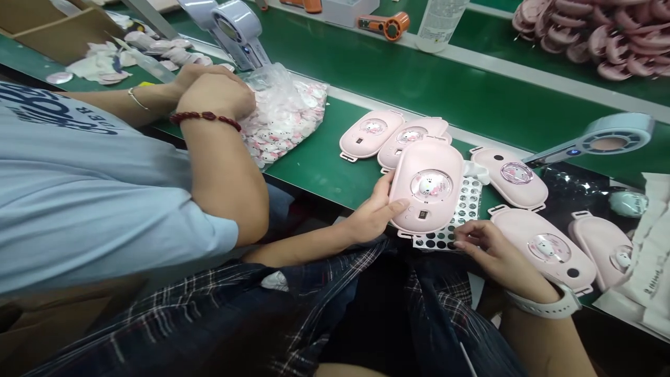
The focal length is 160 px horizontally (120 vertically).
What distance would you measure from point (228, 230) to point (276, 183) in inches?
11.68

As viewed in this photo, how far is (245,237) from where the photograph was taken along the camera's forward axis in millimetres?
248

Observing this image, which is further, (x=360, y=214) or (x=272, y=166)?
(x=272, y=166)

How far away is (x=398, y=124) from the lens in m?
0.33

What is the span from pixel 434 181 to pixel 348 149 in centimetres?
19.6

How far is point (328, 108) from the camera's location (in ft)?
1.33

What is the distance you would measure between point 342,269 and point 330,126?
370 millimetres

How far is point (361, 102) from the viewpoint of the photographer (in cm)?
39.5

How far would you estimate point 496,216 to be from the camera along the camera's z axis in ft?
0.86

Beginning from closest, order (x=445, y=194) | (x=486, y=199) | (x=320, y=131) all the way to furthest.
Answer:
(x=445, y=194)
(x=486, y=199)
(x=320, y=131)

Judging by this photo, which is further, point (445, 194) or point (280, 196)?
point (280, 196)

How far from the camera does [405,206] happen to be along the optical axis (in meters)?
0.19

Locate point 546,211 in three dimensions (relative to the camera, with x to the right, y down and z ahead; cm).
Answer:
(40.8, 6.0, 24.9)

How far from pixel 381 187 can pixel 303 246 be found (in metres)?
0.15

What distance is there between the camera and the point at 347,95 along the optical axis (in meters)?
0.41

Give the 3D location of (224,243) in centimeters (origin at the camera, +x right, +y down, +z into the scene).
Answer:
(-12.6, 8.4, 21.8)

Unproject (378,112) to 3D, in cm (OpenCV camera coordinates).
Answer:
(10.2, -23.2, 36.2)

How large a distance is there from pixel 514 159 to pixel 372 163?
0.29 metres

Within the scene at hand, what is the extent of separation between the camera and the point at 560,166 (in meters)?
0.28

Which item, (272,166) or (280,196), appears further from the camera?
(280,196)

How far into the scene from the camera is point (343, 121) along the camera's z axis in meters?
0.39

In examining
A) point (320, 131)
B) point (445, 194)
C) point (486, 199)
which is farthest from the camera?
point (320, 131)

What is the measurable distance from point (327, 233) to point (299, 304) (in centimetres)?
9.6
